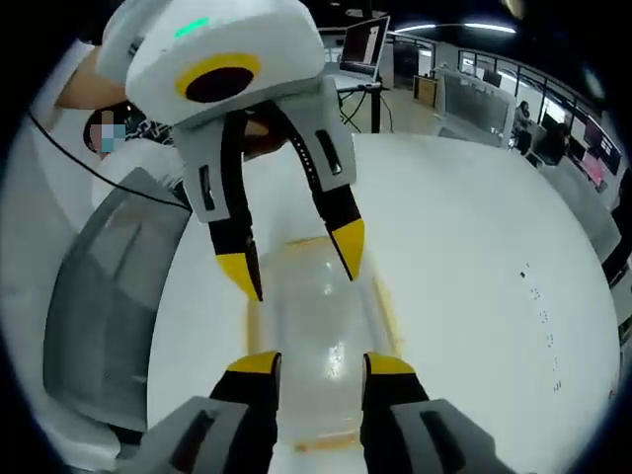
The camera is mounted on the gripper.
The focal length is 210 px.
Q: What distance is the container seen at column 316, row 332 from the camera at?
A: Looks like 21.9 cm.
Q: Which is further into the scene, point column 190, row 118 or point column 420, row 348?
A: That's point column 420, row 348.
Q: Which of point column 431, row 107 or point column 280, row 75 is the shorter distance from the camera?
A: Looks like point column 280, row 75.
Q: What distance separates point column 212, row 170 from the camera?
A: Point column 212, row 170 sits about 10.1 cm away.
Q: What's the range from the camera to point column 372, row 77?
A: It's about 42.1 cm away.
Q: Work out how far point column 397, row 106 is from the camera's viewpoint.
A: It's 306.3 cm away.
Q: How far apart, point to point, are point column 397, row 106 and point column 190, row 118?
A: Roughly 436.3 cm in a straight line.
